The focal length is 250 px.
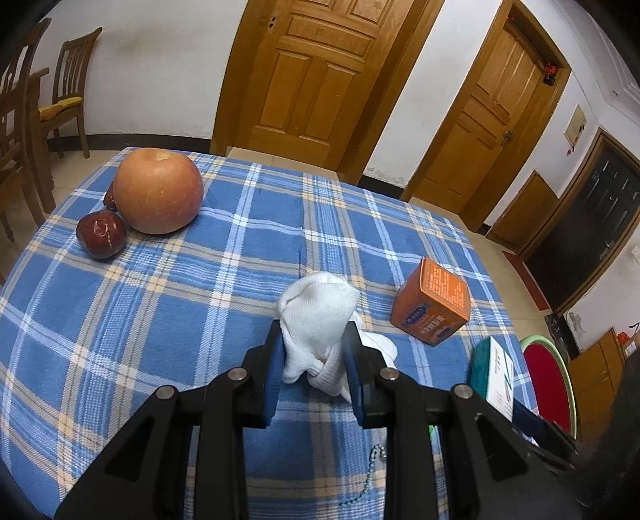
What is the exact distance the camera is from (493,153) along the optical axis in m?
1.600

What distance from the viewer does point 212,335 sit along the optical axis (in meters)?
0.134

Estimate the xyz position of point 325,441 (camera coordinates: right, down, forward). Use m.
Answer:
(0.004, 0.099, 0.112)

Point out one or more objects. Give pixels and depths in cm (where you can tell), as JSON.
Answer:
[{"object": "crumpled white cloth wad", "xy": [320, 304], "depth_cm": 10.2}, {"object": "bead chain", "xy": [368, 476]}, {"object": "large apple", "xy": [158, 190], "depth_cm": 13.7}, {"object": "blue plaid tablecloth", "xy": [180, 320], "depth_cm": 13.2}]

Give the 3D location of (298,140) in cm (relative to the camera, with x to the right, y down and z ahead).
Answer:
(-12.7, -85.6, 153.6)

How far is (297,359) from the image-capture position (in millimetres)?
105

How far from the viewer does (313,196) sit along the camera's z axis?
274 mm

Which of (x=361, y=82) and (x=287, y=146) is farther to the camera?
(x=287, y=146)

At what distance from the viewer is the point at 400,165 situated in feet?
4.928

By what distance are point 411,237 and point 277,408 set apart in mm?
244

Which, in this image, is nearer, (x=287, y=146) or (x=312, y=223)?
(x=312, y=223)

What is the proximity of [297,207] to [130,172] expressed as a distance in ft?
0.540

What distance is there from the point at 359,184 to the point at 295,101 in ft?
2.351

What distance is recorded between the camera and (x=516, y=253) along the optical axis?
7.224 ft

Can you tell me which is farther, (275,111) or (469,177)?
(469,177)

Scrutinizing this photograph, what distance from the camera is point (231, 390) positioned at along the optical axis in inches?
2.62

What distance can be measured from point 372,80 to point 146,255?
1660 mm

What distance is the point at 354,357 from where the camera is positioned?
0.086 metres
